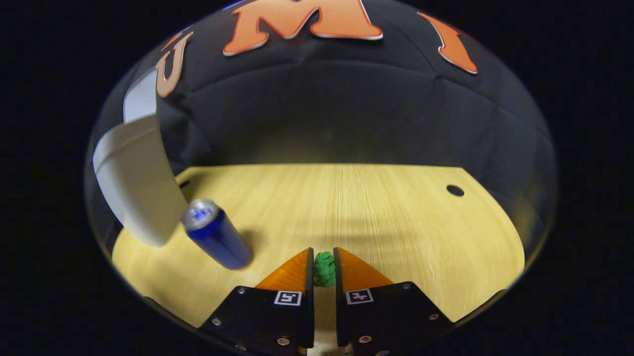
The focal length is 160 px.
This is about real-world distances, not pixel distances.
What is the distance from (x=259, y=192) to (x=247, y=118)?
0.259 metres

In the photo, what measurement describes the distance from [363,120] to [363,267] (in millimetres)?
428

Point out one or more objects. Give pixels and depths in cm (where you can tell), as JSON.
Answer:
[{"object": "crumpled paper", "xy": [324, 267], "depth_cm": 11.8}, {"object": "garbage bin", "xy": [139, 188]}, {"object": "desktop", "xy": [376, 212], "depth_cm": 32.9}, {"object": "pop can", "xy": [217, 234]}]

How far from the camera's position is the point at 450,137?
405 mm

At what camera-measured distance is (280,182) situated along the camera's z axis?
0.471 m

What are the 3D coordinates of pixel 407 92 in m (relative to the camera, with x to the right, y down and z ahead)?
(0.258, -0.290, 0.333)

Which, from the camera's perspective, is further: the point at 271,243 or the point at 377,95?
the point at 377,95

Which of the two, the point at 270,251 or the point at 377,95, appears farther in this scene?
the point at 377,95

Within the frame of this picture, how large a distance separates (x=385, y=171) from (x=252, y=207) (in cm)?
42.0

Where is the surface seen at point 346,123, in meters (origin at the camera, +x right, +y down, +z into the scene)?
(0.085, -0.192, 0.425)

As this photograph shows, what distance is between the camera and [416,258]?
21.0 centimetres

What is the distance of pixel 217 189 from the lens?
1.527 feet

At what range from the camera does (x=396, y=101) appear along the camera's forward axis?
358 mm

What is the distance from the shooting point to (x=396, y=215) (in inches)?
12.29

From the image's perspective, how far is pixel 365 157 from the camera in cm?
50.9

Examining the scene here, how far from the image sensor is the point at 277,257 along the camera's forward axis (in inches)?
9.95

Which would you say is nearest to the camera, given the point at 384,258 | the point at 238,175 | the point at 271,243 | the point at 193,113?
the point at 384,258

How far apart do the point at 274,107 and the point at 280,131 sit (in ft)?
0.292
